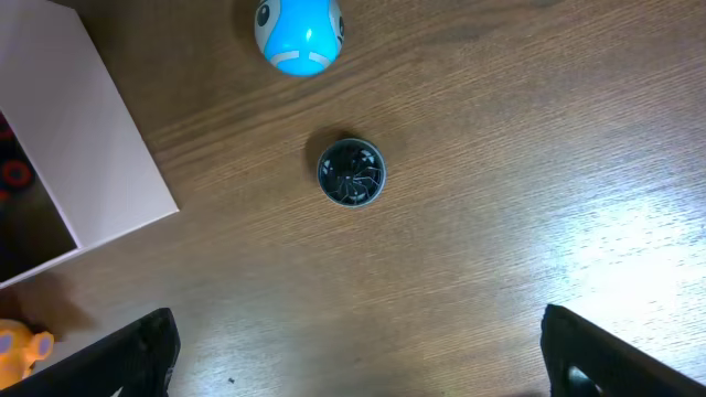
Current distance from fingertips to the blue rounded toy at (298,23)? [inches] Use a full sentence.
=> Measured from the fingertips, the blue rounded toy at (298,23) is 7.5 inches away.
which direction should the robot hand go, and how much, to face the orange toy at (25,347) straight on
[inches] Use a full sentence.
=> Pointing the fingers straight at the orange toy at (25,347) calls for a shift of 13.1 inches left and 8.7 inches down.
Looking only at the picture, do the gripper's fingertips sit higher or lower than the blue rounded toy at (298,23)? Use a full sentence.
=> In the picture, the gripper's fingertips appear lower than the blue rounded toy at (298,23).
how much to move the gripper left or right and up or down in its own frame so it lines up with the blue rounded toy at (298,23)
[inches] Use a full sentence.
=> To center the blue rounded toy at (298,23) on the tool axis, the gripper moves 1.3 inches left and 3.0 inches up.
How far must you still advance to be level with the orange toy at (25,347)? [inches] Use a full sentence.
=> The remaining forward travel before the fingers are even with the orange toy at (25,347) is 7.6 inches.
